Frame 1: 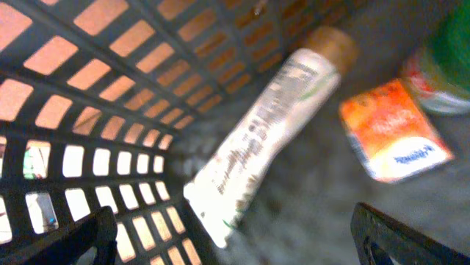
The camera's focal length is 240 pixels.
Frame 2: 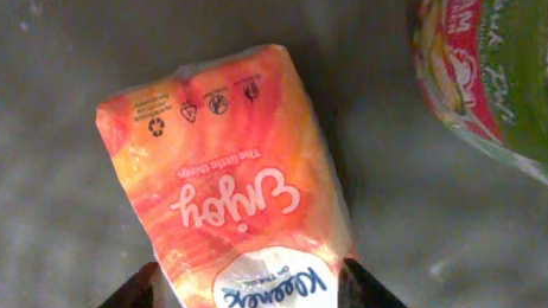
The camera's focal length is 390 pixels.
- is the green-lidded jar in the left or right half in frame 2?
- Right
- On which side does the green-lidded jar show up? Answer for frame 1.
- Right
